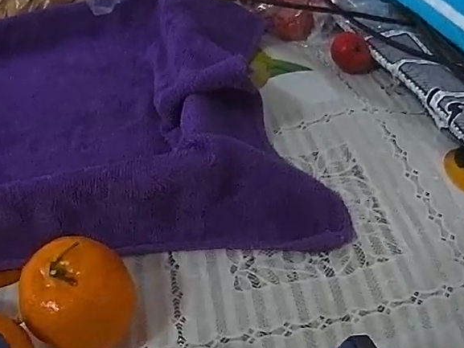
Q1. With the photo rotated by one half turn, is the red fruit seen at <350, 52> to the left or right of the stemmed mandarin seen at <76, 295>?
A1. Left

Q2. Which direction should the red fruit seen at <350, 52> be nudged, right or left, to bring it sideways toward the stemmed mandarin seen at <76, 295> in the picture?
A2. Left

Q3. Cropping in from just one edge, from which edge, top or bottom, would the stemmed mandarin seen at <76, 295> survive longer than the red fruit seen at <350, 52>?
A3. Top

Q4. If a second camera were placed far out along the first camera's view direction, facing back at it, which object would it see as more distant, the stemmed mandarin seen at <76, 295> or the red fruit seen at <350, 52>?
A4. The stemmed mandarin

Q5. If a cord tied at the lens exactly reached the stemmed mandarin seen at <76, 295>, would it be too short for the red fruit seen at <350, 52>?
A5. Yes

